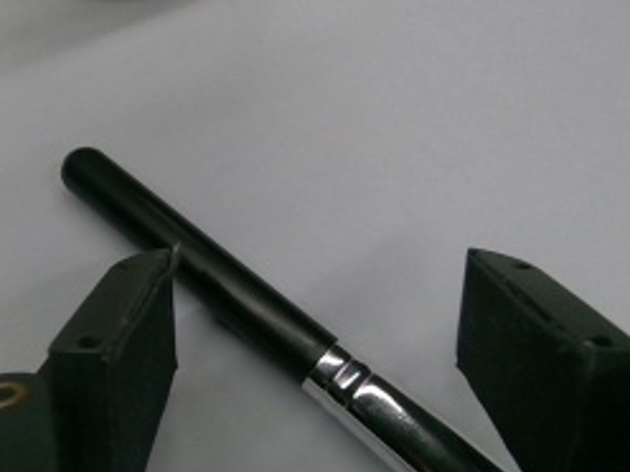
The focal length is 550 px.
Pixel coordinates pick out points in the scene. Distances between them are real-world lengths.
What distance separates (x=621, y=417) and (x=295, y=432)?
0.057 m

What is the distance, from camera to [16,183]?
0.125 meters

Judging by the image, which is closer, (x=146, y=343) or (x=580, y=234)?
(x=146, y=343)

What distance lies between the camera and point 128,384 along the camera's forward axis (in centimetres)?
6.7

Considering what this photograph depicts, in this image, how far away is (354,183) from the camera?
0.138 metres

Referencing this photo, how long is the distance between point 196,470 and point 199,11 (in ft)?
0.416

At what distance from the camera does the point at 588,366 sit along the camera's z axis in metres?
0.069

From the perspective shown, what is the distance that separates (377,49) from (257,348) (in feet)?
0.320

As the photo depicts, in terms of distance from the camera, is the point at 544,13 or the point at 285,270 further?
the point at 544,13

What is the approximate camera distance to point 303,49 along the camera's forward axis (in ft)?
0.522

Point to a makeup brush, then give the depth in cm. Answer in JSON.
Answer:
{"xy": [270, 323], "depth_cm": 10.7}

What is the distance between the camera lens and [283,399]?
4.30 inches

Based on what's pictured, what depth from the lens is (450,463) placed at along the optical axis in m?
0.098

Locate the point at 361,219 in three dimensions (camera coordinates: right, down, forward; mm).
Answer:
(11, -4, 133)

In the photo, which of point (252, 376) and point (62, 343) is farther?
point (252, 376)

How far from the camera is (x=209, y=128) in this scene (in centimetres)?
14.1

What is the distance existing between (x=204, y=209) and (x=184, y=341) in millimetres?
33

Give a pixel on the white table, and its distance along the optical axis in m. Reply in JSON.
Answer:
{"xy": [514, 107], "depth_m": 0.157}

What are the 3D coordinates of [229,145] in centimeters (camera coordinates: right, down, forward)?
(-2.2, -2.3, 13.9)
